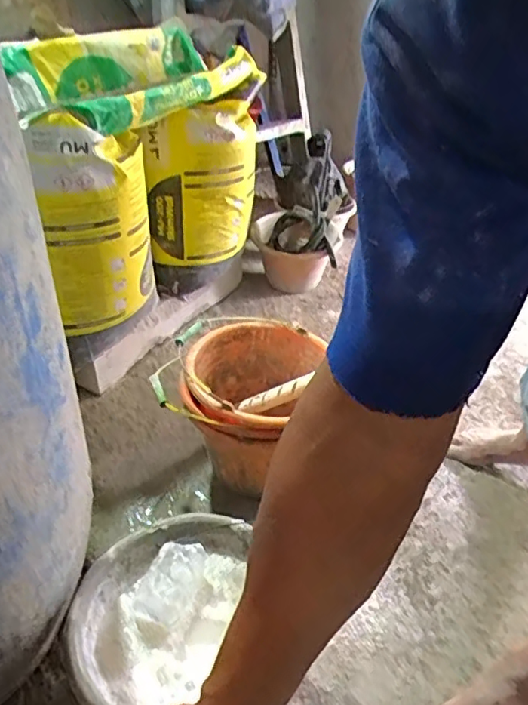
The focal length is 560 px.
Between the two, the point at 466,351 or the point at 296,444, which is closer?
the point at 466,351

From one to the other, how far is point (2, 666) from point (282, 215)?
1.295 metres

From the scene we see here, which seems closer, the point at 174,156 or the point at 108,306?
the point at 108,306

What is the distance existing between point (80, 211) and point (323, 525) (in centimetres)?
85.5

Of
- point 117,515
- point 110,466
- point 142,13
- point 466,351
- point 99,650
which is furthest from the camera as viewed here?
point 142,13

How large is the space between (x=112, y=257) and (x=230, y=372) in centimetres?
32.4

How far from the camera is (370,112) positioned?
262mm

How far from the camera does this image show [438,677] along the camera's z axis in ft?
2.687

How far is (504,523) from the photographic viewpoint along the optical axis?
1019 mm

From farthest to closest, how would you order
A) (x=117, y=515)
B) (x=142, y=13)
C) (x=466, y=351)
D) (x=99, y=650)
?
1. (x=142, y=13)
2. (x=117, y=515)
3. (x=99, y=650)
4. (x=466, y=351)

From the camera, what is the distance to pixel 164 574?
0.725 meters

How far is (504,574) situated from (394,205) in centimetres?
88.2

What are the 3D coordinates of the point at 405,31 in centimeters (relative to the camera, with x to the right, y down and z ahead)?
(5.7, -12.9, 22.4)

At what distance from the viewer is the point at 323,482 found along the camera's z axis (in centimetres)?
31.1

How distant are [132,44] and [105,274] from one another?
1.775 ft

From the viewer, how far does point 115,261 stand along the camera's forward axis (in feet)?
3.492

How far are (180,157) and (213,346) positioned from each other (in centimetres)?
50.4

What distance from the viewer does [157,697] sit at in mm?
649

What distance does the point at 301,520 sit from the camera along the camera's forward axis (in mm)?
314

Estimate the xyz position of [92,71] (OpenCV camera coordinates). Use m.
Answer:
(-0.366, -0.599, 1.193)

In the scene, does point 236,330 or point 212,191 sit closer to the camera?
point 236,330

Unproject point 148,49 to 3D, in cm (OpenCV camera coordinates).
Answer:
(-26.2, -69.0, 127.5)

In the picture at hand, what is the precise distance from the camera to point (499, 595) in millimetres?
906
